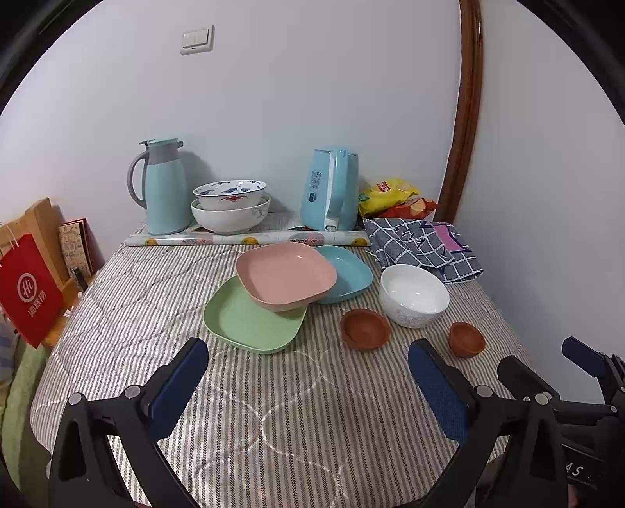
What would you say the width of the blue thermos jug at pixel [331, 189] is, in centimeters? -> 13.0 cm.
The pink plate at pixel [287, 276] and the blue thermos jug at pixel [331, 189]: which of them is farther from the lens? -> The blue thermos jug.
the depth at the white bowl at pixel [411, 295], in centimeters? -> 40.2 cm.
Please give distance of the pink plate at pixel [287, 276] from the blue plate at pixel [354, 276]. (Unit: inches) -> 5.3 in.
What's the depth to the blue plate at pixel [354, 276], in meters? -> 0.450 m.
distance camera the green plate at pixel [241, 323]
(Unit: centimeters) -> 34.5 cm.
